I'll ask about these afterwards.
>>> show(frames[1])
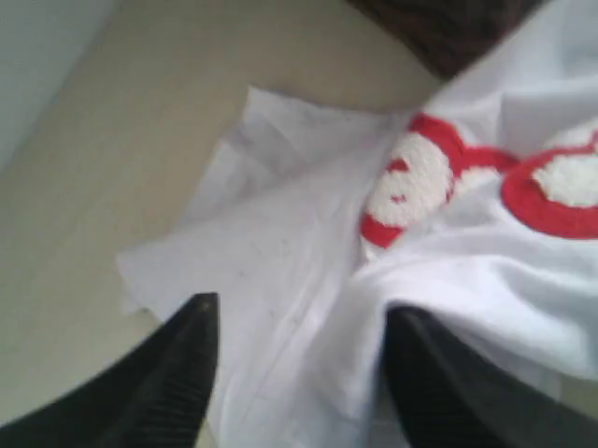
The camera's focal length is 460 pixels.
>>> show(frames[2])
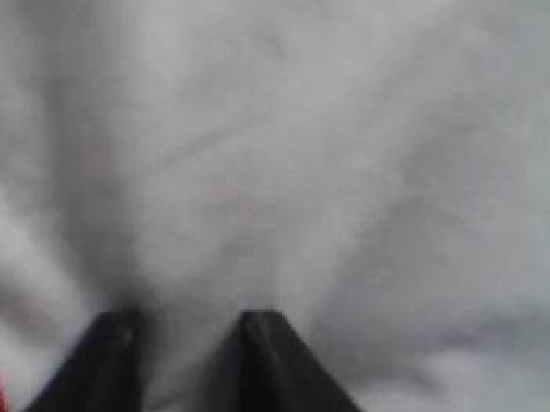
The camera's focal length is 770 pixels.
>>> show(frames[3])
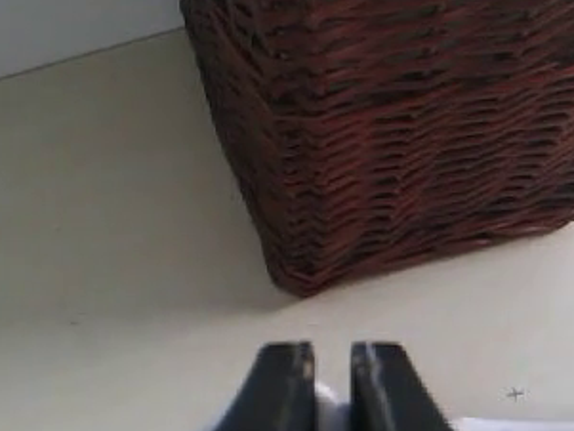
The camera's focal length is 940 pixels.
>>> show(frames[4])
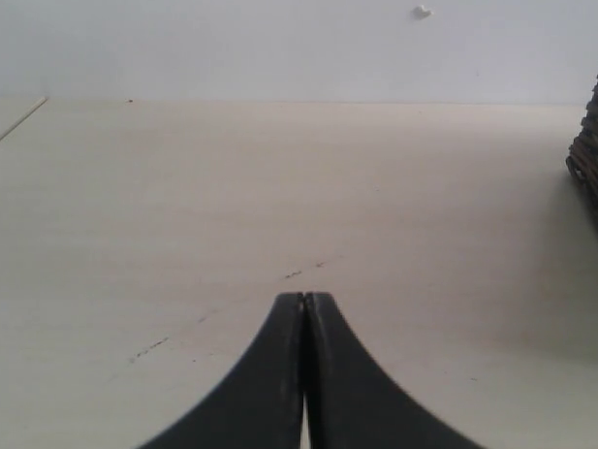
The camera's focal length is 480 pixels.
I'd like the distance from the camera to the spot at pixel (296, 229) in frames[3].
20.9 inches.
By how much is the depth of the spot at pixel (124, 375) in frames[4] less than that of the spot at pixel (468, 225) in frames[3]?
11.3 inches.
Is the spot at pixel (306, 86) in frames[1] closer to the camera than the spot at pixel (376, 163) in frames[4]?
Yes.
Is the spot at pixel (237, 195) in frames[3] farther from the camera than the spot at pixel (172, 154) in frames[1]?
Yes.
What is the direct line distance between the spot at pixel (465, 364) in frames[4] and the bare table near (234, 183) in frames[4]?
11.3 inches.
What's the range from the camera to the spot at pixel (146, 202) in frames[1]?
13.1 inches.
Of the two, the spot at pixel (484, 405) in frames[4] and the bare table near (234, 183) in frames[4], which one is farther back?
The bare table near (234, 183) in frames[4].
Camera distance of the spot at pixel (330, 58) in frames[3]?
15.2 inches.
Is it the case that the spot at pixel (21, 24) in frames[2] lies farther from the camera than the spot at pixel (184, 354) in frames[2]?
No.
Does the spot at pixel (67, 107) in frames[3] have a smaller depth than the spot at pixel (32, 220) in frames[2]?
No.
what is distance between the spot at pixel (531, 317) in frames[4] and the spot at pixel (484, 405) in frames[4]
3.5 inches.
